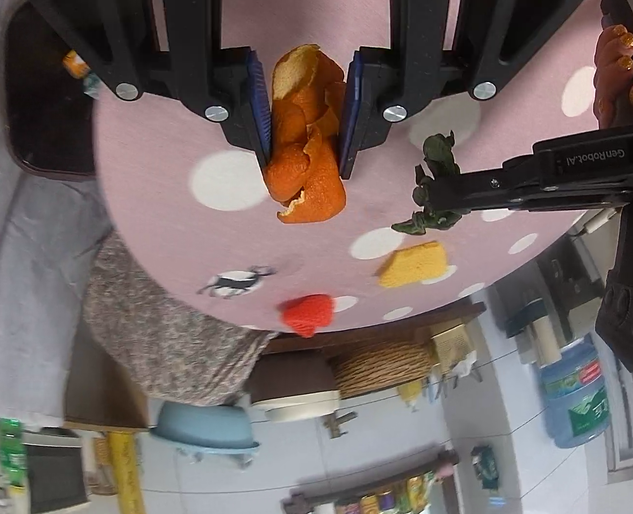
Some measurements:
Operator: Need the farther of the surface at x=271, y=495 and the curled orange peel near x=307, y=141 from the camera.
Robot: That would be the surface at x=271, y=495.
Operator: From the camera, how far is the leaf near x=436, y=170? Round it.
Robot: Around 6 inches.
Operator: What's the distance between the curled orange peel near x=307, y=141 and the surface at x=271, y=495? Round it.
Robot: 50 inches or so.
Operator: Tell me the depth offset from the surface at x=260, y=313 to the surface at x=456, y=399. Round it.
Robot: It's 24 inches farther away.
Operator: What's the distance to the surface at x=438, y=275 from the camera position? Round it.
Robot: Roughly 18 inches.
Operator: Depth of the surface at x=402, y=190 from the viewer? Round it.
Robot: That's 12 inches.
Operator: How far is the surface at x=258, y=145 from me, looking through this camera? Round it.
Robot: Approximately 4 inches.
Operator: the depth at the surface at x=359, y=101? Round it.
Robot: Somewhere near 3 inches.
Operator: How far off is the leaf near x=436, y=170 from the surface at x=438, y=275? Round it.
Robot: The distance is about 13 inches.
